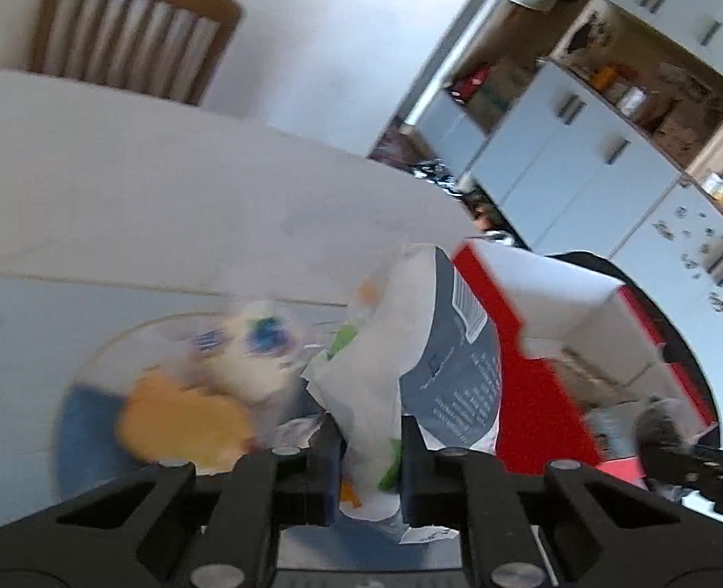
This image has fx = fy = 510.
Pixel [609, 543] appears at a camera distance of 0.2 feet.
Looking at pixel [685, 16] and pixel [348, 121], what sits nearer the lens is pixel [348, 121].
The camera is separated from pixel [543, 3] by 8.9 feet.
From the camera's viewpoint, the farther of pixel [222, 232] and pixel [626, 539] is pixel [222, 232].
